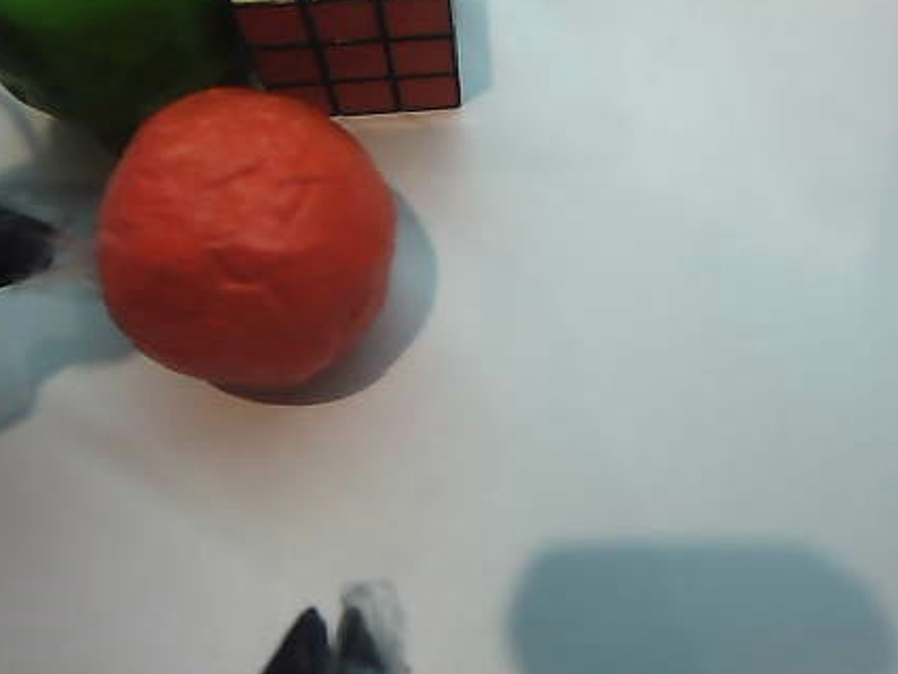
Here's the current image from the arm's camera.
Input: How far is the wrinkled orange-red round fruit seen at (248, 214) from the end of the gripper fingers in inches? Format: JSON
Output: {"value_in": 4.9}
